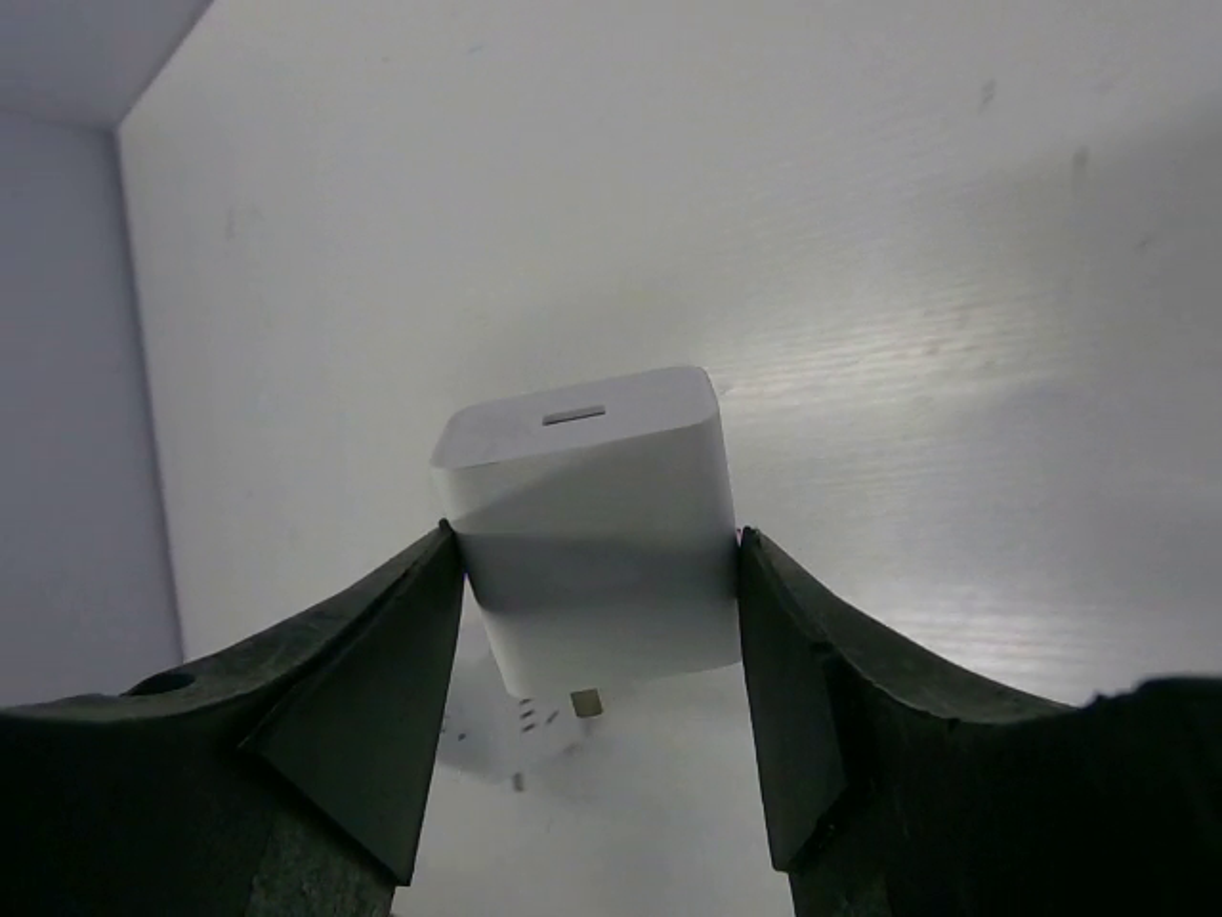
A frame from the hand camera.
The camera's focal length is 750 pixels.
- Test: the white adapter block at (x=587, y=501) width greater than 4in? (yes/no)
- No.
- What's the camera's distance to the white adapter block at (x=587, y=501) in inches? A rough figure will do.
- 5in.
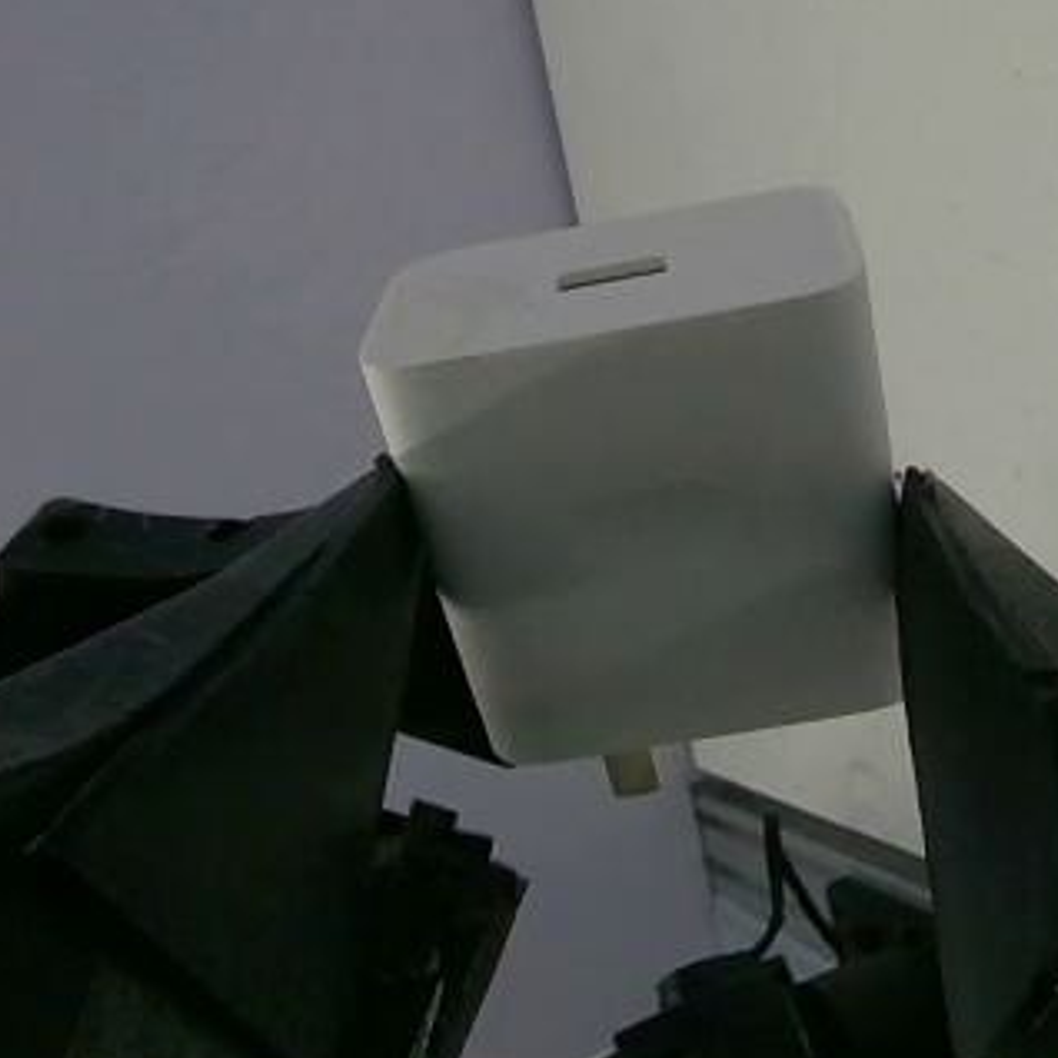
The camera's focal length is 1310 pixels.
- What's the camera's distance to the white adapter block at (x=633, y=424) in inches? A rough figure will do.
- 5in.
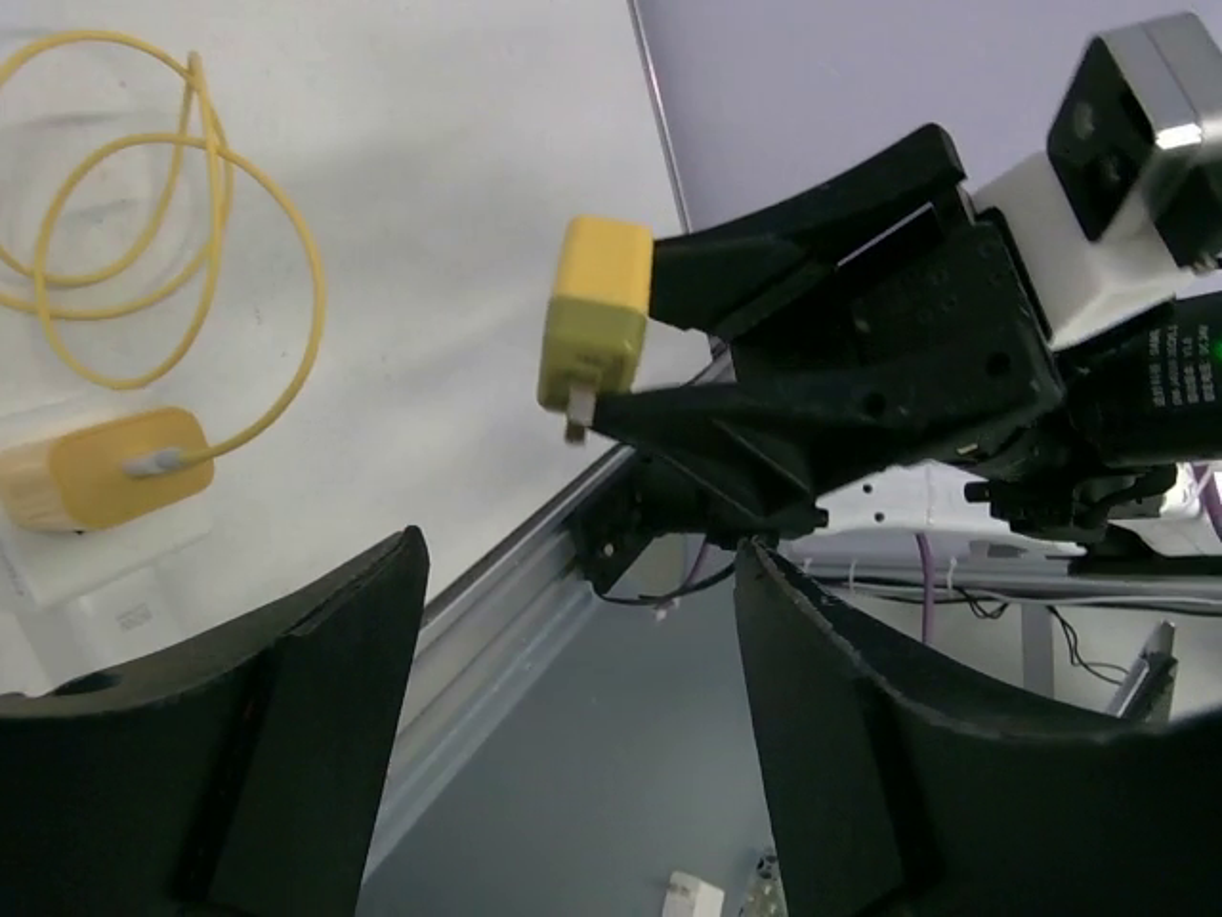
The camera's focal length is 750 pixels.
- What's the camera's distance to the yellow connector at (x=600, y=295) in inches? A rough figure will do.
- 8in.
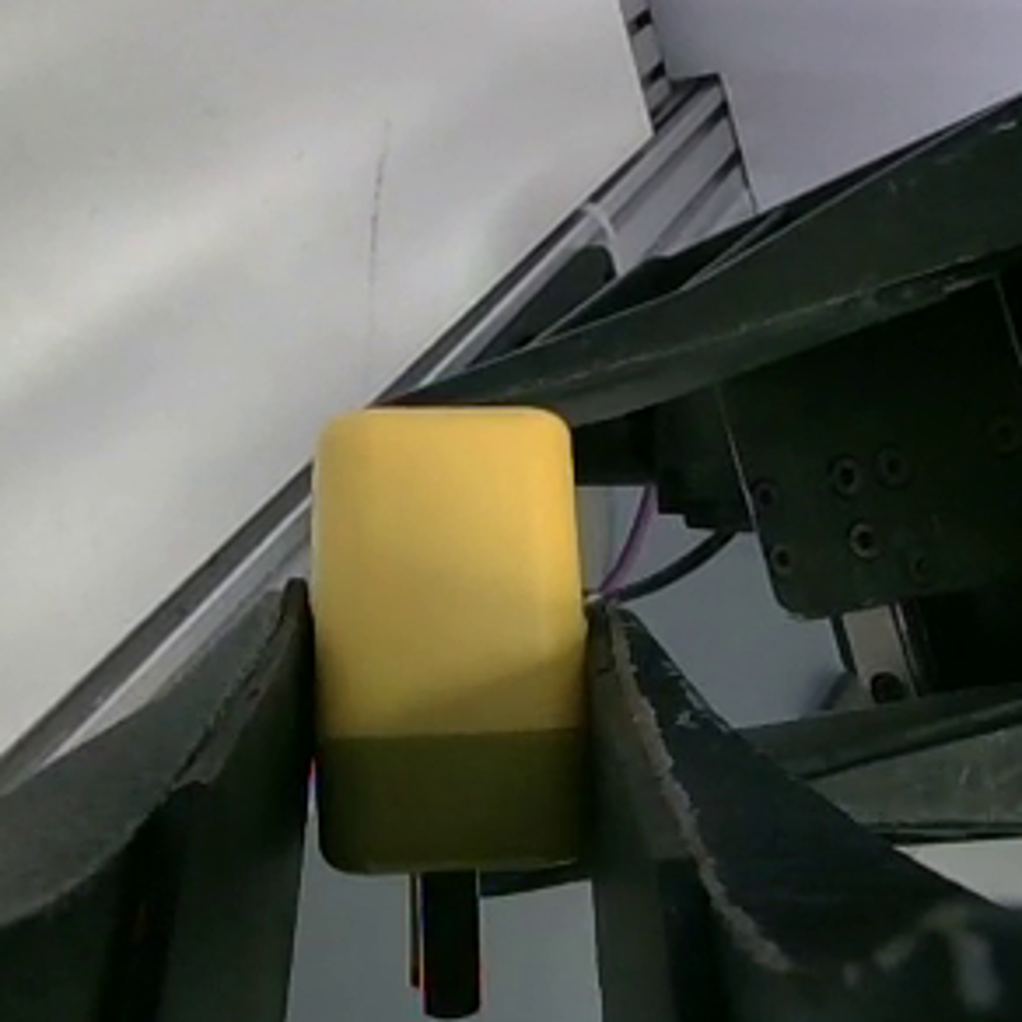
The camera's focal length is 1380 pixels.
- What's the camera's distance to the yellow connector at (x=453, y=624) in inches? A rough figure will do.
- 5in.
